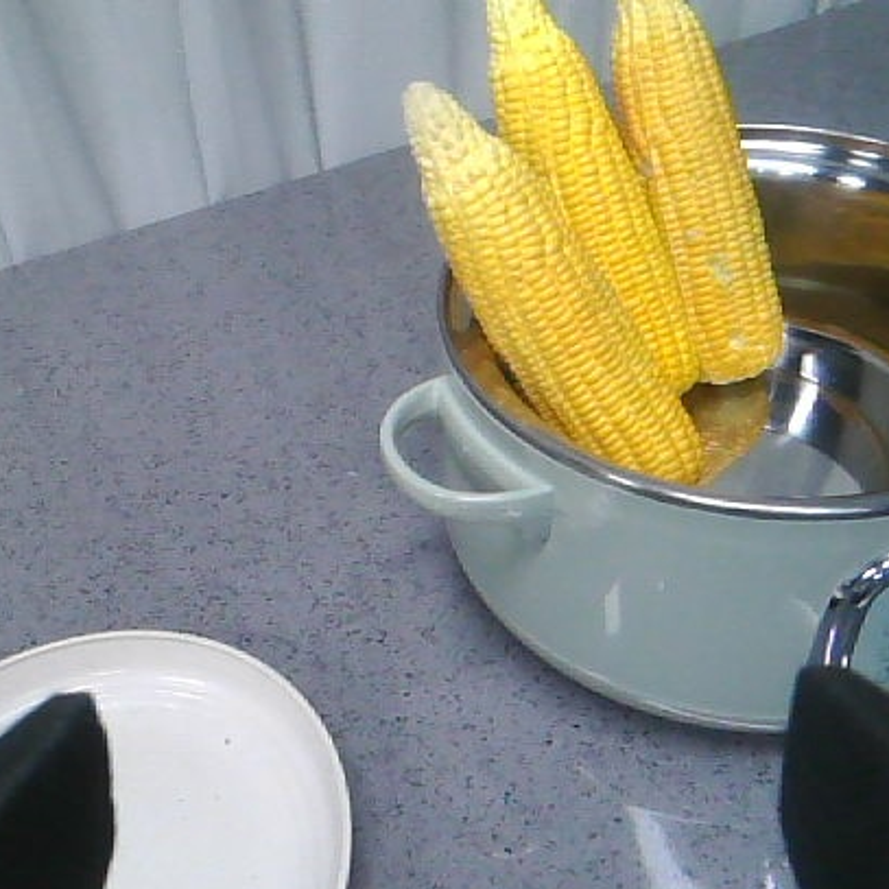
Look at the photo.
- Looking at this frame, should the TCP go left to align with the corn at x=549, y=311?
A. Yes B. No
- B.
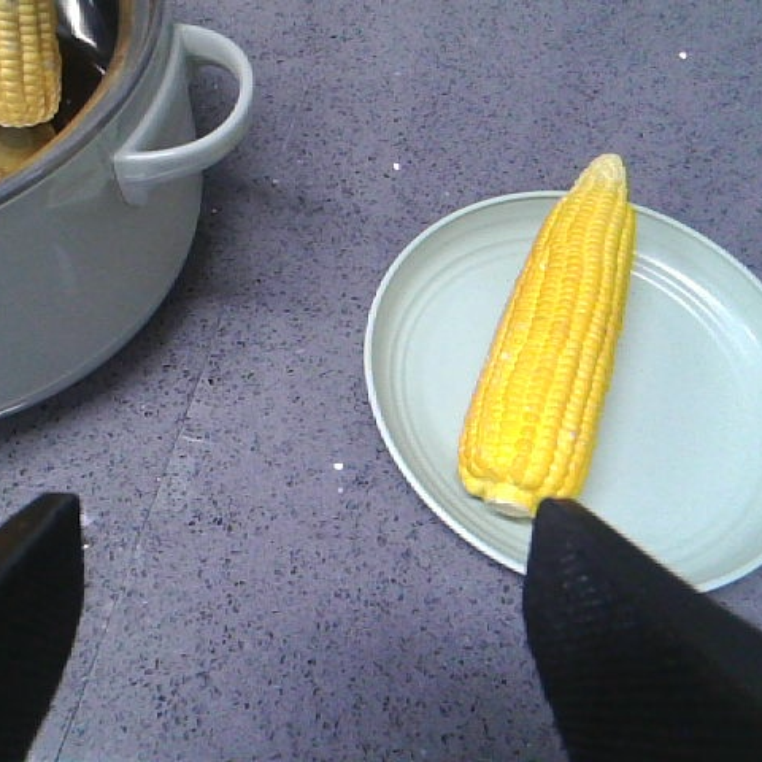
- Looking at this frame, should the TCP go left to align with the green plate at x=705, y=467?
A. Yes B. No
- B.
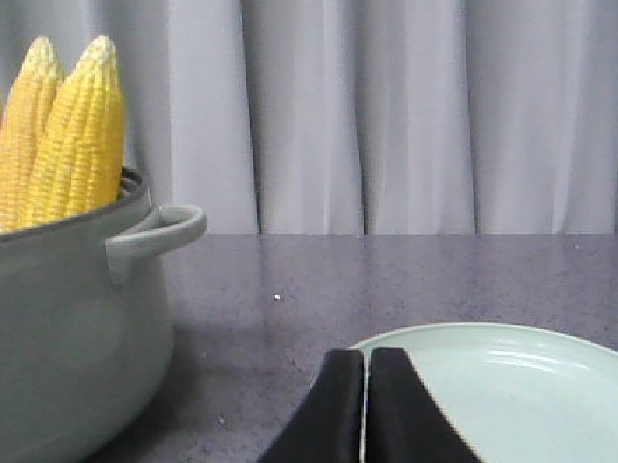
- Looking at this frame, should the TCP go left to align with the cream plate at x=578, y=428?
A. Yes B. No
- B.
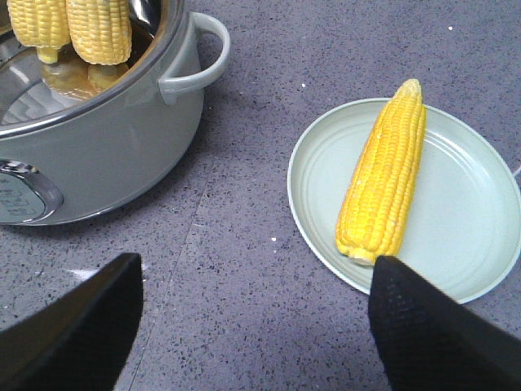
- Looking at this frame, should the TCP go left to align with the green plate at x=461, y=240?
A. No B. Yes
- A.
